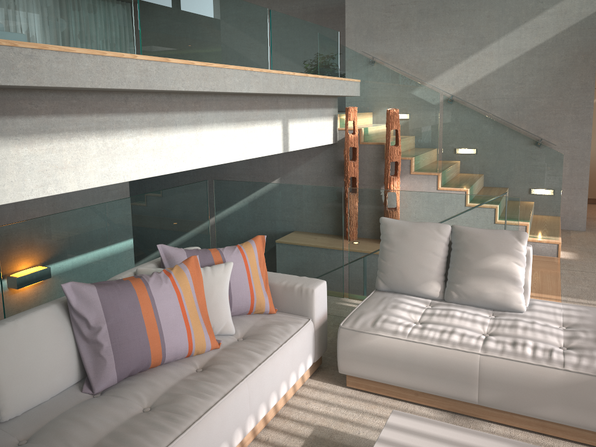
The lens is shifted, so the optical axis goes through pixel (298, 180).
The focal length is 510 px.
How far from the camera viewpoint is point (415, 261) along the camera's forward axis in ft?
11.1

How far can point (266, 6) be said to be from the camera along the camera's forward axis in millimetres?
11203

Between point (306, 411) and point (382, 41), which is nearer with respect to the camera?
point (306, 411)

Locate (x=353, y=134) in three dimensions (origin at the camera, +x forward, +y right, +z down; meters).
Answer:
(6.23, 0.67, -0.55)

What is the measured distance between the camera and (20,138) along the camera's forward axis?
2.63m

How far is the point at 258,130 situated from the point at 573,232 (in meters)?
4.47

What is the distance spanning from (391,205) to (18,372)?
9.37ft

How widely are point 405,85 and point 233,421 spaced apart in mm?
4664

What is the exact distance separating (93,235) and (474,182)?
13.6 feet

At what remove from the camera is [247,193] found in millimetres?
4785

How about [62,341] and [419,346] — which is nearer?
[62,341]

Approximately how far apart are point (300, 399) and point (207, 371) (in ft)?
2.36

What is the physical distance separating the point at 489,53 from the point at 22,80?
19.9ft

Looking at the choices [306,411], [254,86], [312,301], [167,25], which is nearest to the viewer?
[306,411]

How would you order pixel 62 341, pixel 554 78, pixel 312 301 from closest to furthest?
pixel 62 341, pixel 312 301, pixel 554 78

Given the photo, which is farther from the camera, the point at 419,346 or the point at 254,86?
the point at 254,86

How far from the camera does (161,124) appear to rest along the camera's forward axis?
358 centimetres

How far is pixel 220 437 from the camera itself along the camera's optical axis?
2232mm

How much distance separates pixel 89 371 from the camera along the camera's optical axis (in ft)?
7.78

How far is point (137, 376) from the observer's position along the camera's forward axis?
7.99 feet

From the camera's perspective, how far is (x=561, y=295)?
4461mm

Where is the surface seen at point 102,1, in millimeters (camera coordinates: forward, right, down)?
(2959, -1123, -1029)

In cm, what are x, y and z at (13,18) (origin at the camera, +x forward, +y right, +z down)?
(248, -137, -78)
